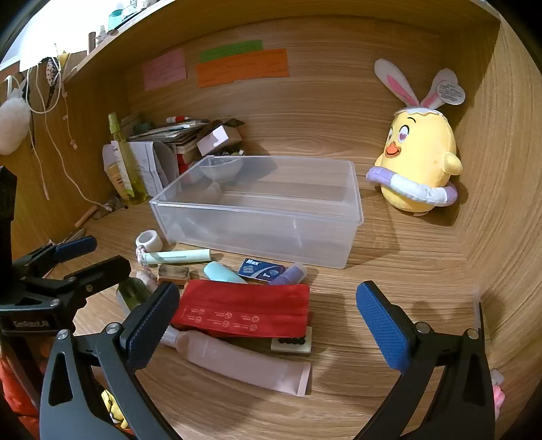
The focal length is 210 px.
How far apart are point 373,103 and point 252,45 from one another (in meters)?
0.27

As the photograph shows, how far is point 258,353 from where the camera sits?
15.8 centimetres

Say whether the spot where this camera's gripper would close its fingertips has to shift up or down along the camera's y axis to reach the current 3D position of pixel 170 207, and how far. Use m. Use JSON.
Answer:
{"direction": "up", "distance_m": 0.058}

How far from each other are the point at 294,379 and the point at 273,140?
43.2cm

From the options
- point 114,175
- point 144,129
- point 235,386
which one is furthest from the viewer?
point 144,129

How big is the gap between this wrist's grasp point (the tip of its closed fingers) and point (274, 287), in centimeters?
5.8

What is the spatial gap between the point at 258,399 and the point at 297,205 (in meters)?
0.29

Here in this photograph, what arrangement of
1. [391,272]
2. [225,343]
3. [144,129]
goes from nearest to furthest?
1. [225,343]
2. [391,272]
3. [144,129]

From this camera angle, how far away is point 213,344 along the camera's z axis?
160 millimetres

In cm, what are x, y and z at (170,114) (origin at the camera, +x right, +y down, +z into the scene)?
(-25.3, -29.0, 45.1)

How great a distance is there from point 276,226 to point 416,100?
1.087ft

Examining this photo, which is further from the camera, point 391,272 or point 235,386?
point 391,272

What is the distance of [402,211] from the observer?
1.023 ft

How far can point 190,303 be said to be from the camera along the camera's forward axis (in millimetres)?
182

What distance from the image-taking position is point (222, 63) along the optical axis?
0.35 meters

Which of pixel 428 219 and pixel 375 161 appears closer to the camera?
pixel 428 219

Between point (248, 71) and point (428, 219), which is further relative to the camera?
point (248, 71)

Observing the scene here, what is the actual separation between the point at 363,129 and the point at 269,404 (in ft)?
1.50

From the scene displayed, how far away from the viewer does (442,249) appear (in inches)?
9.02

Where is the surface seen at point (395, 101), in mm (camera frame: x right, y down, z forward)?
(249, -241, 298)

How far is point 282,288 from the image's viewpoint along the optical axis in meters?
0.18

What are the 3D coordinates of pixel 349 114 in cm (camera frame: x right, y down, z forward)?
(16.3, -22.0, 35.1)

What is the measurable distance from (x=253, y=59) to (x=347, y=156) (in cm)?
28.8

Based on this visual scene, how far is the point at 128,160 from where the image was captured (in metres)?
0.37

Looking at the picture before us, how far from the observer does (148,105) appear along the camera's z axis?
0.45 meters

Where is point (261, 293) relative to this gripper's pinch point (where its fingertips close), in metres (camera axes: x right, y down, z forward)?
(-0.006, 0.025, 0.051)

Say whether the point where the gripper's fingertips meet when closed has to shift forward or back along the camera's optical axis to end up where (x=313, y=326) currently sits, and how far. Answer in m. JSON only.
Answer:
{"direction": "forward", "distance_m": 0.052}
